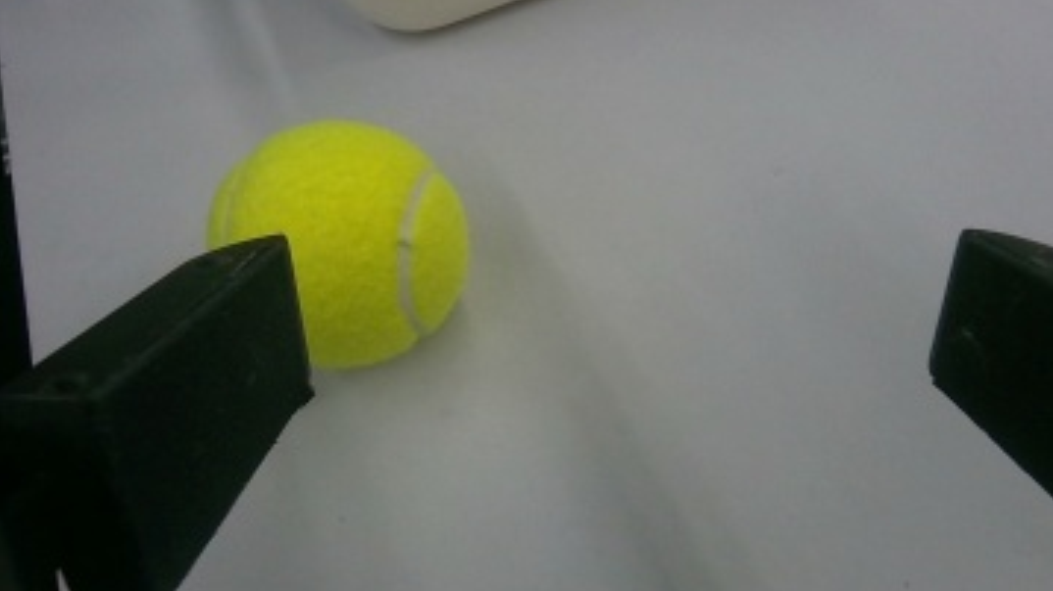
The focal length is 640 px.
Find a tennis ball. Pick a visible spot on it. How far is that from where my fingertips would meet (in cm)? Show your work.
Where the fingertips would meet: at (623, 304), depth ≈ 11.2 cm
Tennis ball: at (336, 186), depth ≈ 14.8 cm
Ahead = object depth - fingertip depth = 14.8 - 11.2 = 3.6 cm
Right of the fingertips ≈ -6.3 cm
Down from the fingertips ≈ -2.5 cm
Total distance = √(ahead² + right² + down²) = √(3.6² + (-6.3)² + (-2.5)²) = 7.7 cm
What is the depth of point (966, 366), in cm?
8.3
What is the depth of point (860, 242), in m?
0.220
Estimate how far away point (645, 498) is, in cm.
17.5
